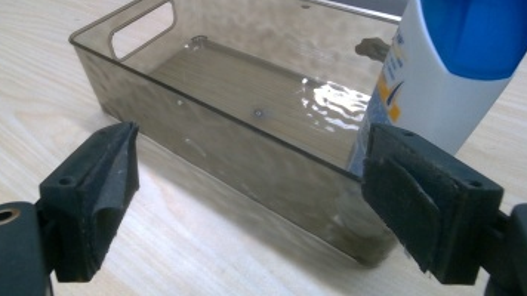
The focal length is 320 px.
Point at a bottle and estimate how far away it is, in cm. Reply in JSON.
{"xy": [464, 39], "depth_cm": 10.3}
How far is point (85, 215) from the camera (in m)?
0.066
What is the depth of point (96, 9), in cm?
44.3
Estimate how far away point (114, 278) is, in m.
0.196
